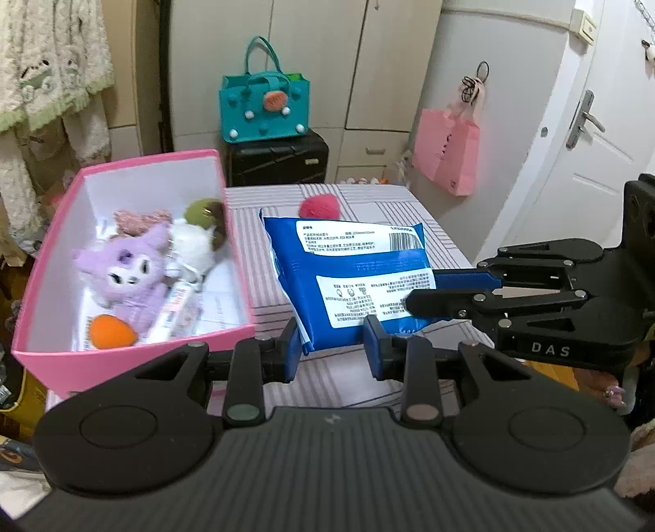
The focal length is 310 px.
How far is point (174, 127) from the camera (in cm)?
95.7
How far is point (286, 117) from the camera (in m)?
0.937
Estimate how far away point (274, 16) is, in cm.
80.7
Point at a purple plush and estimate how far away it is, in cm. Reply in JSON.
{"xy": [123, 278], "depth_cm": 24.1}
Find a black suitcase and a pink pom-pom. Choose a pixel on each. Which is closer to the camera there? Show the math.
Black suitcase: pixel (278, 160), depth: about 97.8 cm
Pink pom-pom: pixel (319, 207), depth: about 44.8 cm
Depths: 44.8 < 97.8
Closer: pink pom-pom
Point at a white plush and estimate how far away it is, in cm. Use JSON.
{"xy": [193, 246], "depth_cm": 30.5}
